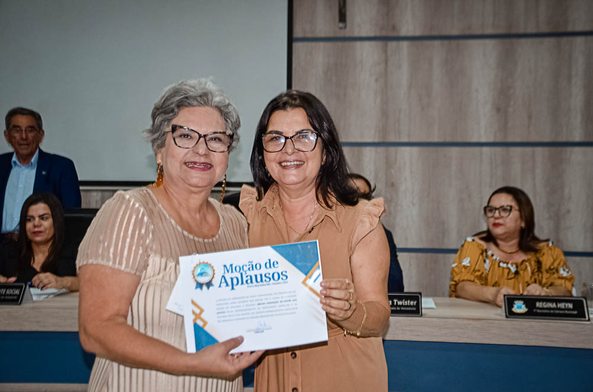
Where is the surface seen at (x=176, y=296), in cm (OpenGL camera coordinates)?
(-29, -25, -106)

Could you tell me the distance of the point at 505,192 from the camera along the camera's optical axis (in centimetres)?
304

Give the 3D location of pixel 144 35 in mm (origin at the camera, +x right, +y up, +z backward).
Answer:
(-1412, 1489, -4035)

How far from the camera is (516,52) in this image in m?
3.89

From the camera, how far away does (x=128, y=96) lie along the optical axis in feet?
13.2

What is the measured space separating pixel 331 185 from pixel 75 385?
57.8 inches

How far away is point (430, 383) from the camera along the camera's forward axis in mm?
1883

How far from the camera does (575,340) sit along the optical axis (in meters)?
1.83

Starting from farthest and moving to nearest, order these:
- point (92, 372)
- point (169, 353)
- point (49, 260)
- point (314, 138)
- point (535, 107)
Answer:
point (535, 107)
point (49, 260)
point (314, 138)
point (92, 372)
point (169, 353)

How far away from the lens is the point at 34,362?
6.31 ft

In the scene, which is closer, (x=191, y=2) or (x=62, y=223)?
(x=62, y=223)

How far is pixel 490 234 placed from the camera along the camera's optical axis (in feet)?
10.0

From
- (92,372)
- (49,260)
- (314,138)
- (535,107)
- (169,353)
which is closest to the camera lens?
(169,353)

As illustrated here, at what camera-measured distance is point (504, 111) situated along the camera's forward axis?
12.8ft

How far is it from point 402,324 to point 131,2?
12.3 ft

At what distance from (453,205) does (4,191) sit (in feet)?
12.5

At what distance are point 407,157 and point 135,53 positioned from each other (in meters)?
2.70

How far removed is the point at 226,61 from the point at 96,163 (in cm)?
152

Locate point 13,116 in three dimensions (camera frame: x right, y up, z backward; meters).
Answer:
(-2.41, 0.68, -3.71)

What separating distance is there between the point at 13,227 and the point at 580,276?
15.3 ft

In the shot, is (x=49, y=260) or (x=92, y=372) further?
(x=49, y=260)

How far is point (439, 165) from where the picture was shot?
13.0ft

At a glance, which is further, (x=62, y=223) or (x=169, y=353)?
(x=62, y=223)
